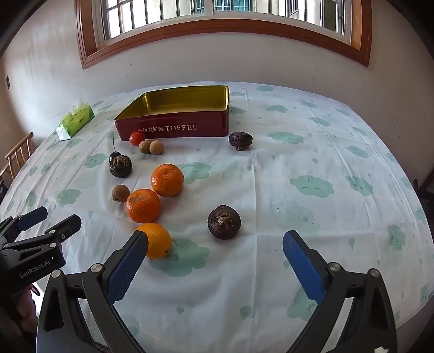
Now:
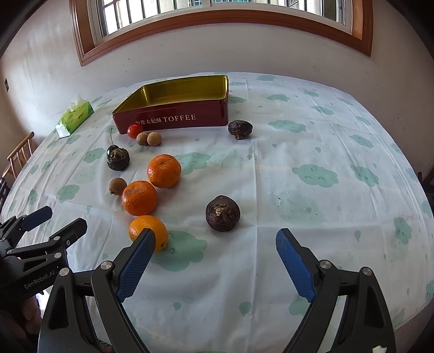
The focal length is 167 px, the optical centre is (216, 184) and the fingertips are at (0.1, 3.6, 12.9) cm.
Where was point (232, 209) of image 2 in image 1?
[233, 219]
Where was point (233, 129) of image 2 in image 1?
[234, 141]
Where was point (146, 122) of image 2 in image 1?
[148, 130]
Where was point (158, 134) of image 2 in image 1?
[160, 143]
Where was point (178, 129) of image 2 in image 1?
[179, 138]
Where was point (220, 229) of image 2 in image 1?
[222, 237]
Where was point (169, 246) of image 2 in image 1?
[172, 253]
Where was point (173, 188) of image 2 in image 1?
[176, 197]
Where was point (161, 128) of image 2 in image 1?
[163, 136]
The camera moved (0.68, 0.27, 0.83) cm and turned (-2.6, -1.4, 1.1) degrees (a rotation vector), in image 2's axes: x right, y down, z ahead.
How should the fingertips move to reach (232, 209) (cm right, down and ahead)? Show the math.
In image 1: (233, 219)
Lens distortion: small
With the camera's turn undone = (233, 219) rotated by (2.6, 1.4, -1.1) degrees = (238, 211)
Parallax in x = 238 − 232 = 6 px, too small to triangulate
Estimated depth ≈ 15.8 cm
Right of the camera = (x − centre x) × depth / focal length = (232 − 216) × 15.8 / 167 = 1.5 cm
Down from the camera = (y − centre y) × depth / focal length = (209 − 184) × 15.8 / 167 = 2.4 cm
From the fingertips = (right, down, depth) − fingertips = (1.5, 2.4, 15.8) − (0.1, 3.6, 12.9) = (1.4, -1.2, 2.9) cm
Between the fingers? no
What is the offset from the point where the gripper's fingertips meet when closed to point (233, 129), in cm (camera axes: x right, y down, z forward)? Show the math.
In image 1: (234, 141)
Lens distortion: small
With the camera's turn undone = (234, 141) rotated by (2.6, 1.4, -1.1) degrees = (237, 132)
Parallax in x = 237 − 233 = 4 px, too small to triangulate
Estimated depth ≈ 24.4 cm
Right of the camera ≈ 2.6 cm
Down from the camera ≈ -8.3 cm
From the fingertips = (right, down, depth) − fingertips = (2.6, -8.3, 24.4) − (0.1, 3.6, 12.9) = (2.5, -11.9, 11.5) cm
Between the fingers? no
